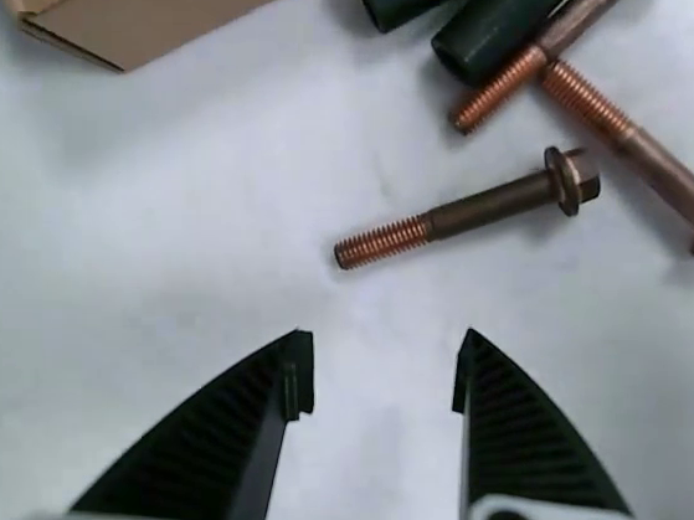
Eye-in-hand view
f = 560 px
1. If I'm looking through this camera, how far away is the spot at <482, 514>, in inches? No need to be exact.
3 inches
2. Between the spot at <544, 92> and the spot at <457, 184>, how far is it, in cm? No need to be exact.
4 centimeters
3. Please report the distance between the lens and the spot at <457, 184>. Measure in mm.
169 millimeters
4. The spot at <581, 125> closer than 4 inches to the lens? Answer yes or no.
no
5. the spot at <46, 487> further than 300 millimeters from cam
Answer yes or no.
no
